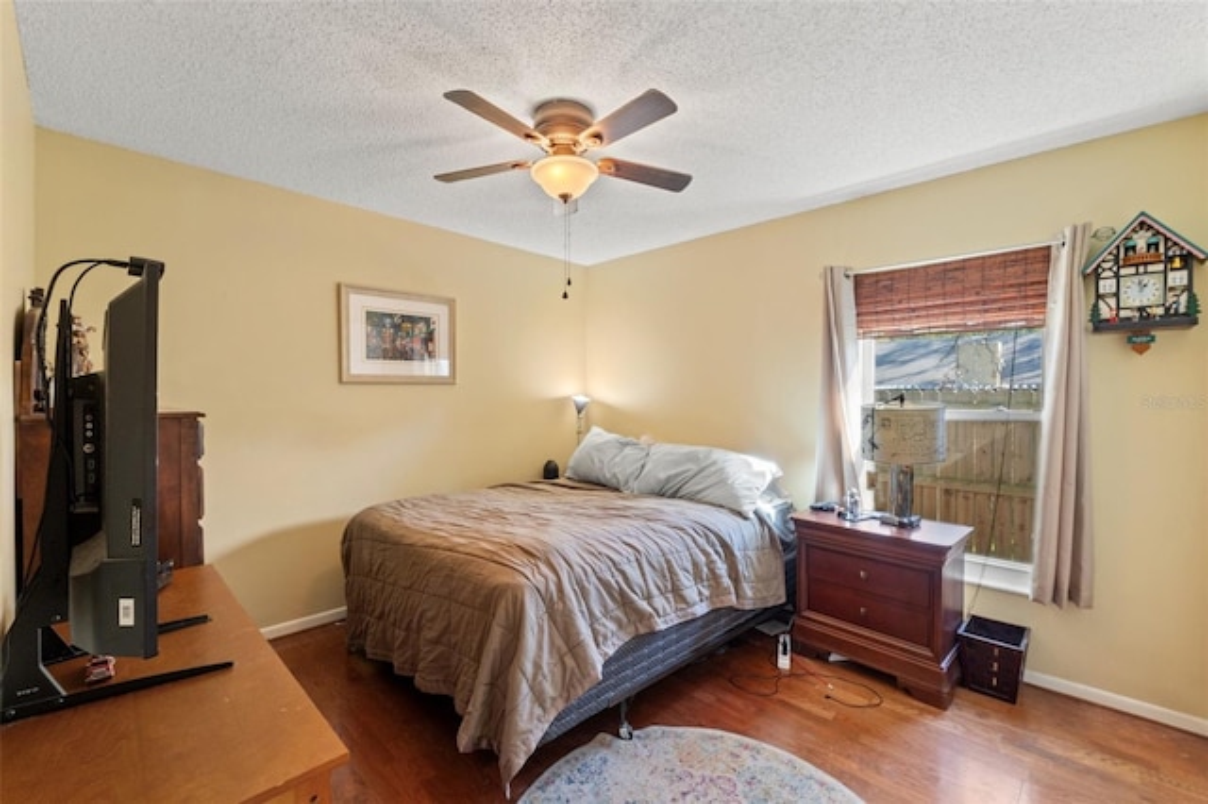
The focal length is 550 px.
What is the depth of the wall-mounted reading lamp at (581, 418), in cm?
448.4
